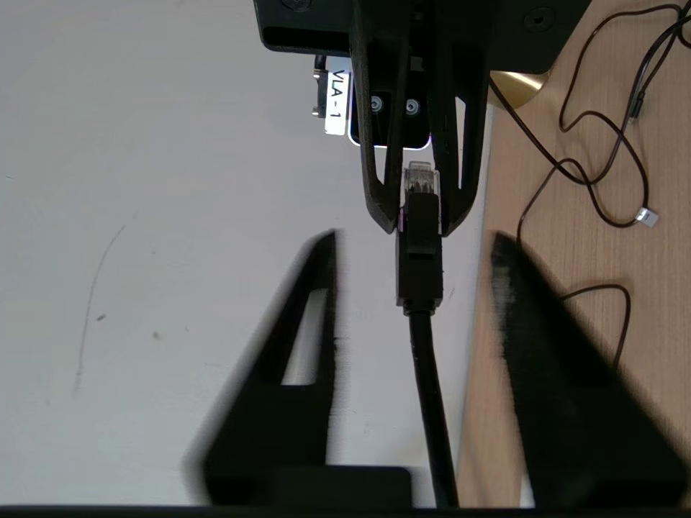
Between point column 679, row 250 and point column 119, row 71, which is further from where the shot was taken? point column 119, row 71
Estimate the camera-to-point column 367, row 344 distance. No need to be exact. 49 cm
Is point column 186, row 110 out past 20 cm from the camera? yes
